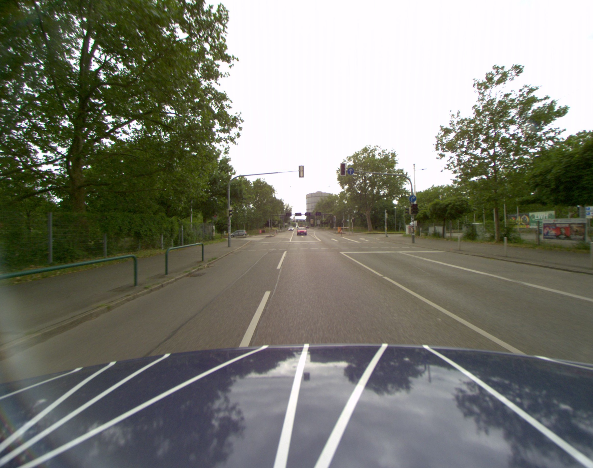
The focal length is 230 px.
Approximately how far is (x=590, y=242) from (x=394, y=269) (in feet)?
34.7

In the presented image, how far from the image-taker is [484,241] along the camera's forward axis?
56.0ft

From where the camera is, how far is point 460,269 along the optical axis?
8838 millimetres

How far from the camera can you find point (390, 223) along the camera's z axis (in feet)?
191

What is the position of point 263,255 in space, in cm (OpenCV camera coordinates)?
(-190, 125, 1388)

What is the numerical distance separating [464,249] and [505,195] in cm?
408

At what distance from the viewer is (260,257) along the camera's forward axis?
43.2ft

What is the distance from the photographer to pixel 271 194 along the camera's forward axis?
70233 millimetres

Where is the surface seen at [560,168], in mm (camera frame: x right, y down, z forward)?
(11343, -2808, 9337)

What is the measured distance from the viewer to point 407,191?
128 ft

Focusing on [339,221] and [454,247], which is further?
[339,221]

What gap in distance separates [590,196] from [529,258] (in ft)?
10.8

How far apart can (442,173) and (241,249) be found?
1778 cm

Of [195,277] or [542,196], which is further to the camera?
[542,196]

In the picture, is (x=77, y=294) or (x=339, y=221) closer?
(x=77, y=294)

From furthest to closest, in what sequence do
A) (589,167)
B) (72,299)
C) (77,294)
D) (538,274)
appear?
(589,167) > (538,274) > (77,294) > (72,299)

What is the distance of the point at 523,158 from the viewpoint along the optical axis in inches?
556

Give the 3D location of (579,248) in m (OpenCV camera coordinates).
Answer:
(14.35, 0.74, 11.08)

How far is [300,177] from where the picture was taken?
18.9 m

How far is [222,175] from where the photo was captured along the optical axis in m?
23.3

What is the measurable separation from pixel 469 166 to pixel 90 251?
2269 centimetres

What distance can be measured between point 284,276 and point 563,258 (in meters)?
12.6

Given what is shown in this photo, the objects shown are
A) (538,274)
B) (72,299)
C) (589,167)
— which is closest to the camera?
(72,299)
